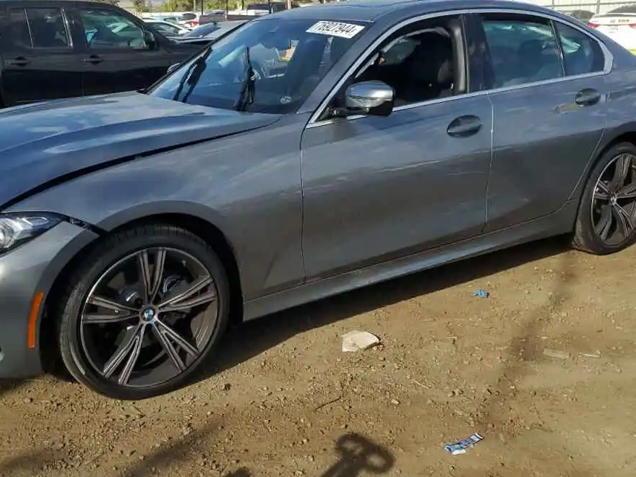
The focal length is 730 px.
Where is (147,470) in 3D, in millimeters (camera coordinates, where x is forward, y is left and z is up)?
(2785, 654, -887)

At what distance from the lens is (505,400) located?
11.0 ft

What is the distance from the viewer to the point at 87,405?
321cm

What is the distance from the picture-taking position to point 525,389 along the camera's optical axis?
3.43m

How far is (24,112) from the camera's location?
155 inches

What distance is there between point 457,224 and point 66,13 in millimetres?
6145

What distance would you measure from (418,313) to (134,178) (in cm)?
191

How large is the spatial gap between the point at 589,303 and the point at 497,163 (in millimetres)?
1005

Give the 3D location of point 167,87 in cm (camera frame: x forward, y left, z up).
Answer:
(441, 93, 93)

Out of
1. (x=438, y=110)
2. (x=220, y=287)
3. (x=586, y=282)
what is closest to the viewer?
(x=220, y=287)

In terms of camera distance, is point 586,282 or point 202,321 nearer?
point 202,321

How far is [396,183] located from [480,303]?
106cm

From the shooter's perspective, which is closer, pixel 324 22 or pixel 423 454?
pixel 423 454

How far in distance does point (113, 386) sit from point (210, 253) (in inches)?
28.1

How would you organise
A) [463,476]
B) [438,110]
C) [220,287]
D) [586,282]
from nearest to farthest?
1. [463,476]
2. [220,287]
3. [438,110]
4. [586,282]

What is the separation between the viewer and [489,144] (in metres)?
4.15

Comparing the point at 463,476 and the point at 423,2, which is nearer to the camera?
the point at 463,476

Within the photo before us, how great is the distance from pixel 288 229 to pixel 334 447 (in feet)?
3.36

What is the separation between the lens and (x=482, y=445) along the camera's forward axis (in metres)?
3.01

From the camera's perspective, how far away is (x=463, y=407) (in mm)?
3270

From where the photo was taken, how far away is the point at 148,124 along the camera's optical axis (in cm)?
344

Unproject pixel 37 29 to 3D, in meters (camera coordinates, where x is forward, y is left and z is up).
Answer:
(8.14, 3.25, 2.41)

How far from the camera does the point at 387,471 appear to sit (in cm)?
282
